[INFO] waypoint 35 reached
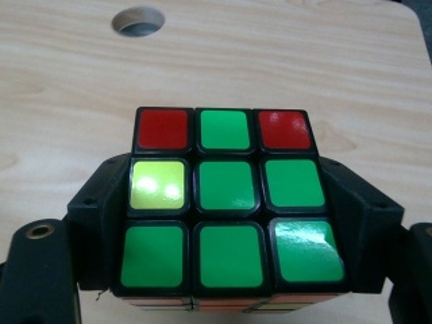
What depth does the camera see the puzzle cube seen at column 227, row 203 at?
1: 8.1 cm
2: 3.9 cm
1
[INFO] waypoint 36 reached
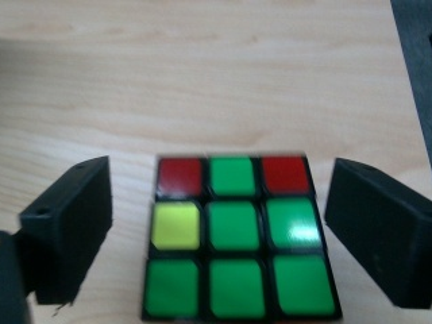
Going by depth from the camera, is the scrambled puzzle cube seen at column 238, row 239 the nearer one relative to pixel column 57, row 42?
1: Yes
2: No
1
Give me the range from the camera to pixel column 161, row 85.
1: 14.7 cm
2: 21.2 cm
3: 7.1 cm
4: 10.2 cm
2
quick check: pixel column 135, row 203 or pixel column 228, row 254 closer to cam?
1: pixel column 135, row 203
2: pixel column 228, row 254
2
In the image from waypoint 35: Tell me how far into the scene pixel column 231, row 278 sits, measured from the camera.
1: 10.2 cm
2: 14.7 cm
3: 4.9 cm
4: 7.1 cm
4
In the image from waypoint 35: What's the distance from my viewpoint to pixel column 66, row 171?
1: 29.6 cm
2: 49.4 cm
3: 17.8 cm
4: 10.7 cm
3
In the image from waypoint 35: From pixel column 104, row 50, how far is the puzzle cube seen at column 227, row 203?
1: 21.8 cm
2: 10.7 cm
1
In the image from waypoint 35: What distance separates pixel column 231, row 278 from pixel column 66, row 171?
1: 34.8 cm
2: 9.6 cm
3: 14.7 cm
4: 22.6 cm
3
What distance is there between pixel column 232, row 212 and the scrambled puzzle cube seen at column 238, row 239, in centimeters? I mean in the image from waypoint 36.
0.9 cm
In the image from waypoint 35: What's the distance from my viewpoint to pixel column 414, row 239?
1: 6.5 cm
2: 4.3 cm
1
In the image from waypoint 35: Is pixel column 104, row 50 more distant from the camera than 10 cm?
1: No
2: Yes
2
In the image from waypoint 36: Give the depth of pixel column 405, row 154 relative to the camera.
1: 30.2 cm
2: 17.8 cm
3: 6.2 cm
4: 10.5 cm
2
